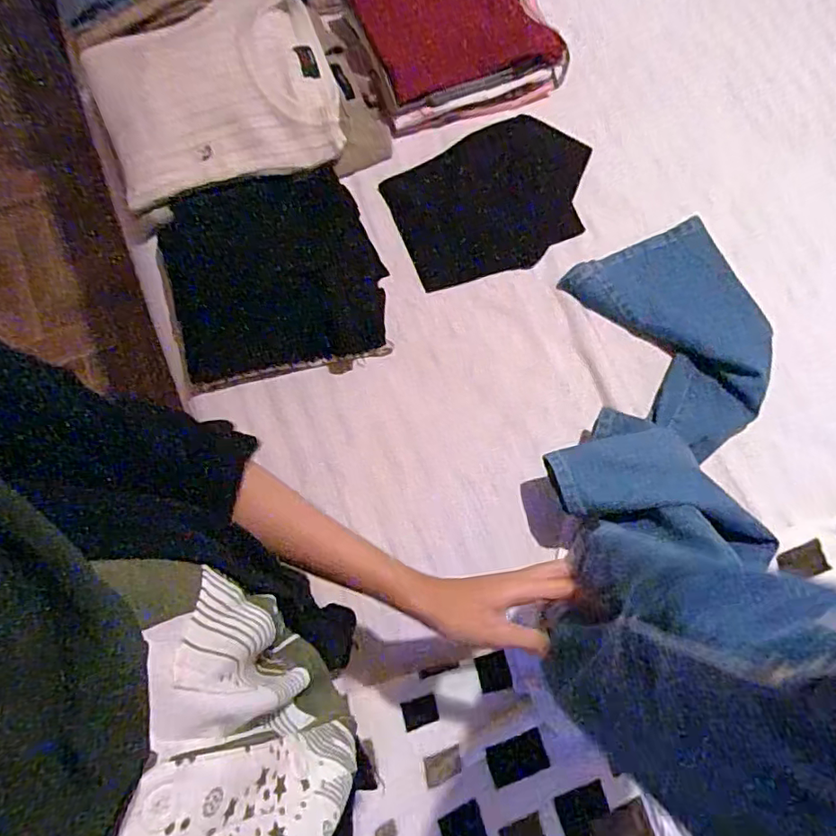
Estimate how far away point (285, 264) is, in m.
0.66
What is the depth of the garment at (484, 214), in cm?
72.3
